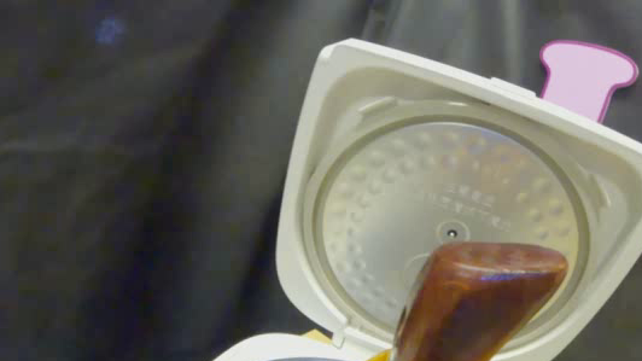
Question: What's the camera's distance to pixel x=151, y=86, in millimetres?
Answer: I'd estimate 532 millimetres.

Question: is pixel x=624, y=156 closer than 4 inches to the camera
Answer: no

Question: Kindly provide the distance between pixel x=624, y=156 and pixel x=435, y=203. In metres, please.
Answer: Around 0.112 metres, point to point.

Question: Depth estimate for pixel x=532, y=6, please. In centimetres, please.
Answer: 47.9 centimetres or so.

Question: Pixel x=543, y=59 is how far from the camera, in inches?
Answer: 19.0 inches.

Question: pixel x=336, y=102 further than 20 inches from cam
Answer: no

